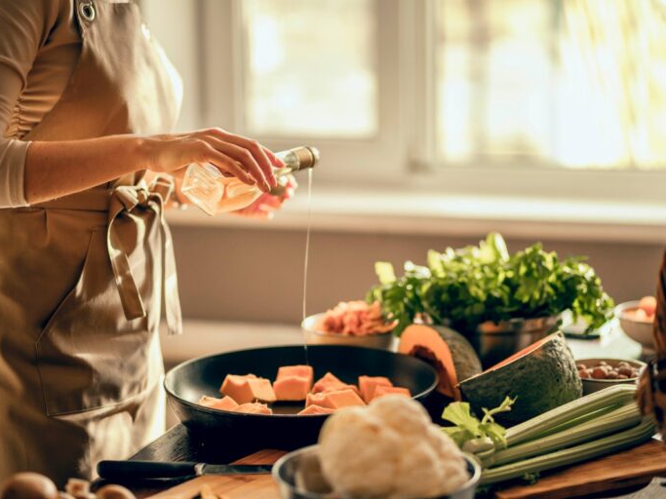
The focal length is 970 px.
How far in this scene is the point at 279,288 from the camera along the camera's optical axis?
113 inches

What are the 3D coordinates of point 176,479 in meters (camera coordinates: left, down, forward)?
(0.18, 0.27, 1.14)

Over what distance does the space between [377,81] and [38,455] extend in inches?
68.2

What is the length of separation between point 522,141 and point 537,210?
344 mm

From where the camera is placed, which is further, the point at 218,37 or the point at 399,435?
the point at 218,37

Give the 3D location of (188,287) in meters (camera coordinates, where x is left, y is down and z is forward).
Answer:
(0.44, 0.12, 2.94)

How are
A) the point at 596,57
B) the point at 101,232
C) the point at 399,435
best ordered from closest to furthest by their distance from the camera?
the point at 399,435, the point at 101,232, the point at 596,57

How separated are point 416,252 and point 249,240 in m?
0.50

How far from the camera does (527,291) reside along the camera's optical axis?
5.21 feet

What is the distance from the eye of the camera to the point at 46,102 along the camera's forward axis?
4.94 feet

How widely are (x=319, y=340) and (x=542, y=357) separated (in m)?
0.47

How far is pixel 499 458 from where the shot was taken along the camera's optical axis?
113 centimetres

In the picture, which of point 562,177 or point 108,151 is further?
point 562,177

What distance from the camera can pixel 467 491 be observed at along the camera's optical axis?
829 millimetres

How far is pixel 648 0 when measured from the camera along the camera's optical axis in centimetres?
278

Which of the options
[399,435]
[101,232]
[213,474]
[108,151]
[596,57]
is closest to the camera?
[399,435]

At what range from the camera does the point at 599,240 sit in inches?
102

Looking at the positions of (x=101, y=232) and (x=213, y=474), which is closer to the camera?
(x=213, y=474)

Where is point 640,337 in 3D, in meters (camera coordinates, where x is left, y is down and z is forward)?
(-0.55, 0.16, 1.77)

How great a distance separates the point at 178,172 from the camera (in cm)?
157

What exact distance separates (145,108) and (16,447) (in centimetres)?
60

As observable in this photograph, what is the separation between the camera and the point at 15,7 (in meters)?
1.38

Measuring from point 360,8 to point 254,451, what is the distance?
6.46 feet
